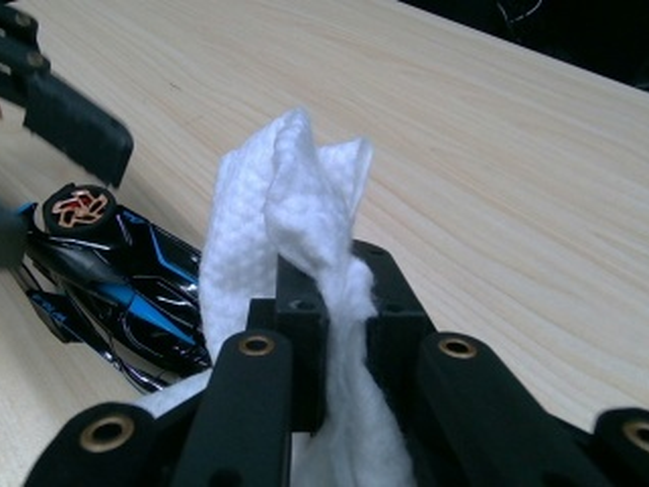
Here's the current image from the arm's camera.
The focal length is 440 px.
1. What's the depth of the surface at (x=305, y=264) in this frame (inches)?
3.5
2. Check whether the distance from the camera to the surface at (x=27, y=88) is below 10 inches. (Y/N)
Y
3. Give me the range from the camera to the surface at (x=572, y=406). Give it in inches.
6.9
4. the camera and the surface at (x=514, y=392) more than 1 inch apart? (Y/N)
Y
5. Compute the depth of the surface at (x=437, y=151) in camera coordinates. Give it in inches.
10.9
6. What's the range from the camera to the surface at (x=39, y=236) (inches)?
5.1
